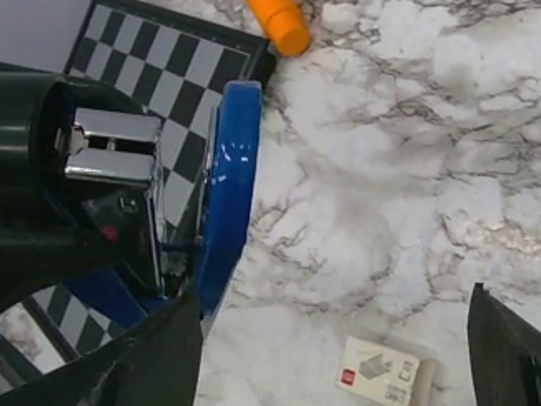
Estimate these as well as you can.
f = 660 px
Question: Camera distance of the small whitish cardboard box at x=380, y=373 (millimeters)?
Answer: The small whitish cardboard box at x=380, y=373 sits about 359 millimeters away.

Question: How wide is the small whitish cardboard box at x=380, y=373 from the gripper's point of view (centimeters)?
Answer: Around 3.0 centimeters across.

